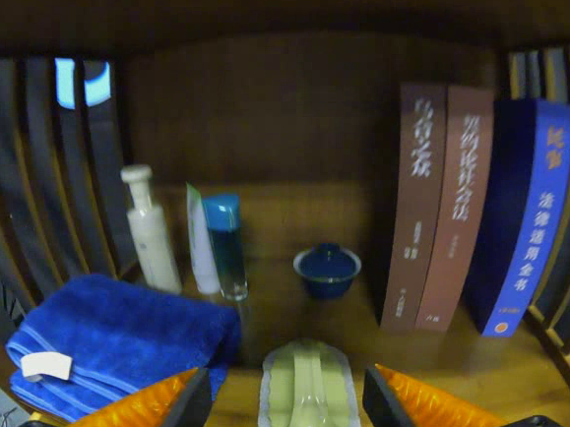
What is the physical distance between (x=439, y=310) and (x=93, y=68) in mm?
527

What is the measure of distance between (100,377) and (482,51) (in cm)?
56.7

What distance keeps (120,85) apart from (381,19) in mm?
348

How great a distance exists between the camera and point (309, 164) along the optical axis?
0.41 meters

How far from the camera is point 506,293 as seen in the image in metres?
0.24

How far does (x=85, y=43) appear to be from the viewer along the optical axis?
0.26m

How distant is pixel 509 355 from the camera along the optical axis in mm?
230

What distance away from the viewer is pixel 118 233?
0.41m

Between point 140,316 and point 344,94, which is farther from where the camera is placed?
point 344,94

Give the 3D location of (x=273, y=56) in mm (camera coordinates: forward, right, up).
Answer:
(358, -15, 226)

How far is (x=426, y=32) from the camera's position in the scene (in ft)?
1.02

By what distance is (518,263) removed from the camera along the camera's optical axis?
229mm

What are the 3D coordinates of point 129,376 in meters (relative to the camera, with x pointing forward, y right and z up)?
(0.176, -0.109, -0.125)

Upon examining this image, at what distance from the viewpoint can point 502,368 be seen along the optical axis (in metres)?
0.21

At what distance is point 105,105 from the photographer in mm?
378

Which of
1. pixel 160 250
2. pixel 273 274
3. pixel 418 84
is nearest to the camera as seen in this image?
pixel 418 84

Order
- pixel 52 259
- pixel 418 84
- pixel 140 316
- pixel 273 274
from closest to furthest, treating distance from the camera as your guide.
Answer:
pixel 418 84 < pixel 140 316 < pixel 52 259 < pixel 273 274

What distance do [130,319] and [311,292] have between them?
0.20 meters

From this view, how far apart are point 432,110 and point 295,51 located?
0.713 feet

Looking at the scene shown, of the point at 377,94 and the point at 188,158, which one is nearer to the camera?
the point at 377,94

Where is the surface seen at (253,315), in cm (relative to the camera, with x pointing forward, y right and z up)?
(33.7, -3.5, -12.8)

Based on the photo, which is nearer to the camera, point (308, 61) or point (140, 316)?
point (140, 316)

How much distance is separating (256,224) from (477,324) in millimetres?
321
